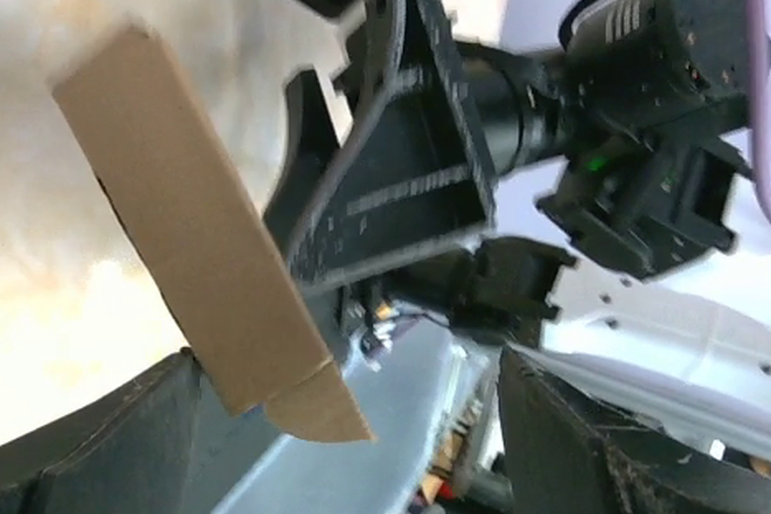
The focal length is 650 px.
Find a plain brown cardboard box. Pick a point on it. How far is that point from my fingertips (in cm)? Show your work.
Where the fingertips would meet: pixel (346, 365), depth ≈ 14.9 cm
Plain brown cardboard box: pixel (137, 119), depth ≈ 12.4 cm
Ahead = object depth - fingertip depth = 12.4 - 14.9 = -2.5 cm
Right of the fingertips ≈ -4.0 cm
Down from the fingertips ≈ -5.0 cm
Straight-line distance = √(ahead² + right² + down²) = √((-2.5)² + (-4.0)² + (-5.0)²) = 6.9 cm
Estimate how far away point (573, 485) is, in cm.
9.8
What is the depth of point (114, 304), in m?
0.281
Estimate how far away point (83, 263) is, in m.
0.257
